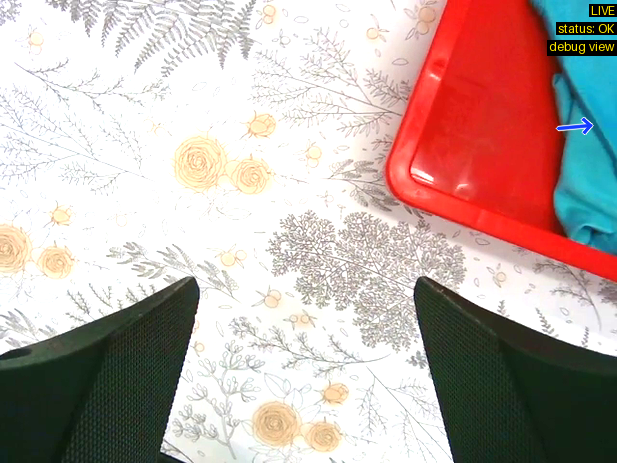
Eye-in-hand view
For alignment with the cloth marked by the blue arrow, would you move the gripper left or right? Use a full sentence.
To center on the cloth marked by the blue arrow, the arm must translate right.

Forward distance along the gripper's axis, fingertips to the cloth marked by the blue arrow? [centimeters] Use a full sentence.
In the gripper's forward direction, the gap from the tips to the cloth marked by the blue arrow measures 14.5 cm.

